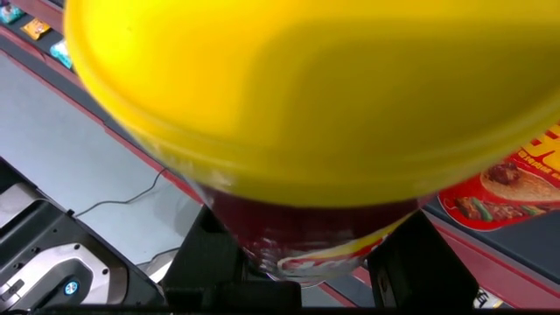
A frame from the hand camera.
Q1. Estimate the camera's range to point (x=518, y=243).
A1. About 24.5 cm

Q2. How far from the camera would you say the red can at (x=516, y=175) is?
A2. About 18.1 cm

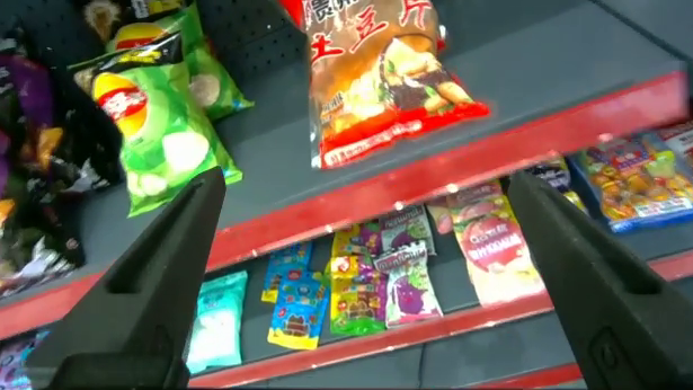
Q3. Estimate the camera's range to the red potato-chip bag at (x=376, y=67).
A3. About 36.5 cm

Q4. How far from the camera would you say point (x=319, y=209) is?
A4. About 38.0 cm

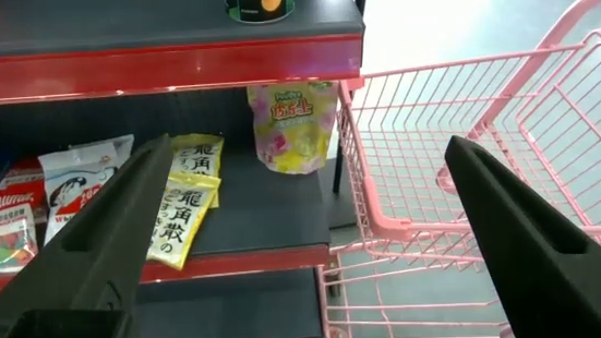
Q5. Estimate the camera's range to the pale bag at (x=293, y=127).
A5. About 68.7 cm

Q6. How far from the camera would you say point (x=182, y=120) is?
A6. About 76.2 cm

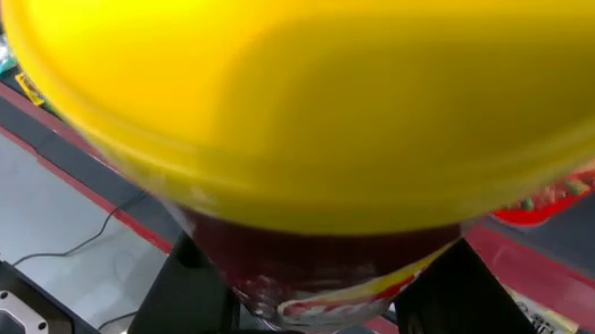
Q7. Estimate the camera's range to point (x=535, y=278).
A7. About 28.5 cm

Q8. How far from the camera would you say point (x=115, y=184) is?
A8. About 122.2 cm

